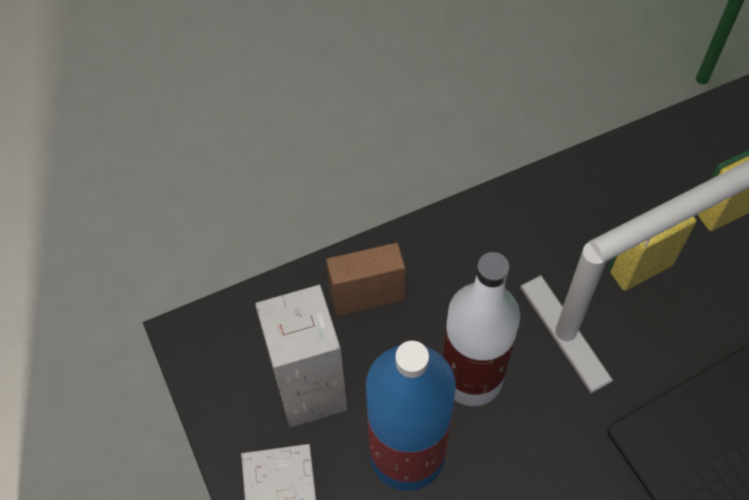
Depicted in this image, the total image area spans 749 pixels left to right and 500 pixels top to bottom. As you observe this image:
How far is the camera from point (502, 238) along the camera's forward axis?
4.536 feet

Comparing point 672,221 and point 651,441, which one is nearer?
point 672,221

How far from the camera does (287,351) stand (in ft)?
3.61

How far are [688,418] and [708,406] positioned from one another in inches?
1.13

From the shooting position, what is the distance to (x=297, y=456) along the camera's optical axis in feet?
4.02

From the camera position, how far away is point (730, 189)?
3.749ft

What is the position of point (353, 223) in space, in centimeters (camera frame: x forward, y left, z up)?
(214.3, 4.2, 5.2)

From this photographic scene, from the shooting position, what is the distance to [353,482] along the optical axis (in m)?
1.24

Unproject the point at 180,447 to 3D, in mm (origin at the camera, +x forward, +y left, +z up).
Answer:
(1937, 352, -357)

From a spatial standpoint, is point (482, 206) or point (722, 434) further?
point (482, 206)

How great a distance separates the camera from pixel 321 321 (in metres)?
1.12

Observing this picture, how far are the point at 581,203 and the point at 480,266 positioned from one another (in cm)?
42.0

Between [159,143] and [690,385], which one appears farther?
[159,143]

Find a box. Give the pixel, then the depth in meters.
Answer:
(366, 279), 1.264 meters

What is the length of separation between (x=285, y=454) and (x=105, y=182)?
113.0 cm

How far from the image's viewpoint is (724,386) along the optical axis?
50.17 inches

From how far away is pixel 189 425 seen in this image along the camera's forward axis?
4.178ft

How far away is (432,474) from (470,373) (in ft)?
0.41
